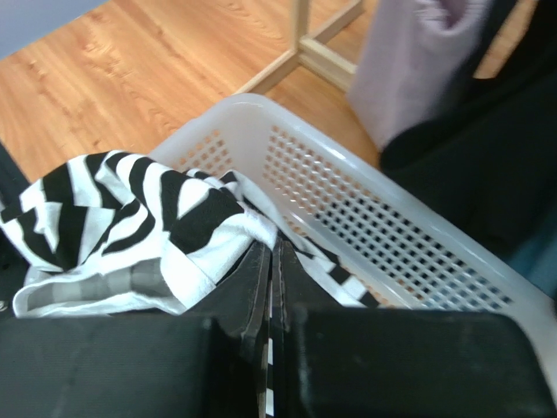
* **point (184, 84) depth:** 49.7 centimetres.
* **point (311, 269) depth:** 33.2 centimetres.
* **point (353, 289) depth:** 34.6 centimetres.
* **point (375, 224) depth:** 34.9 centimetres.
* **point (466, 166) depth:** 20.7 centimetres.
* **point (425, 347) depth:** 3.2 centimetres.
